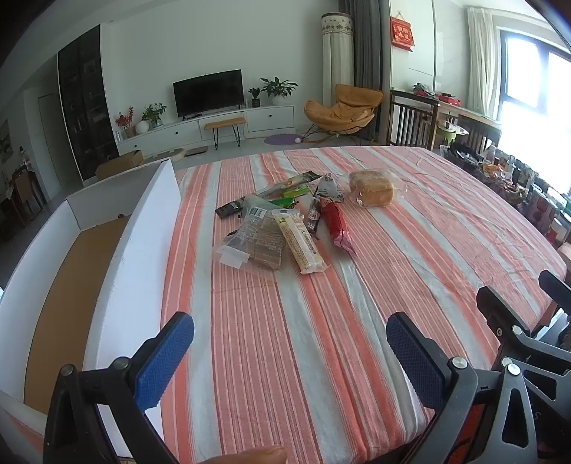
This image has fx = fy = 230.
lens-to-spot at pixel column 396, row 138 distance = 221.9 cm.
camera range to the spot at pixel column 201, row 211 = 42.5 cm.
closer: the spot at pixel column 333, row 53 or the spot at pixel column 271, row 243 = The spot at pixel column 271, row 243.
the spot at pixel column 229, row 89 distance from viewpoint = 238.4 cm.
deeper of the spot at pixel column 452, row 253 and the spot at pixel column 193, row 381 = The spot at pixel column 452, row 253.
